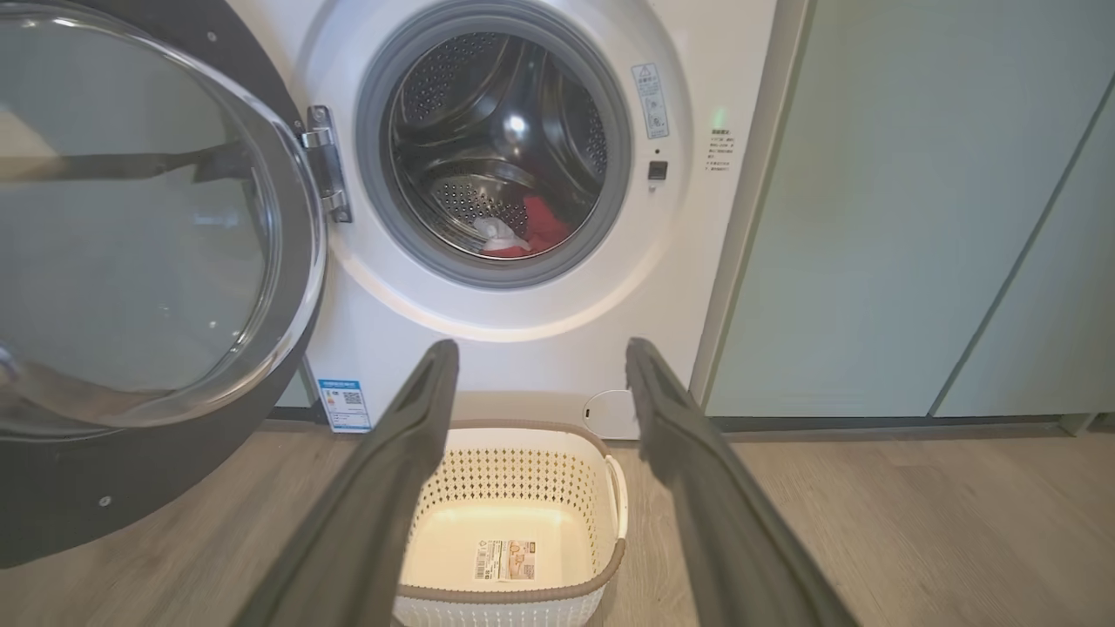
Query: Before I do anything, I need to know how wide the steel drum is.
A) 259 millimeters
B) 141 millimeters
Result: A) 259 millimeters
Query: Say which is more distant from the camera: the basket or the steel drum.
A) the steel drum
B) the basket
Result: B) the basket
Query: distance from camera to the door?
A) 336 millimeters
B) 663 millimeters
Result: A) 336 millimeters
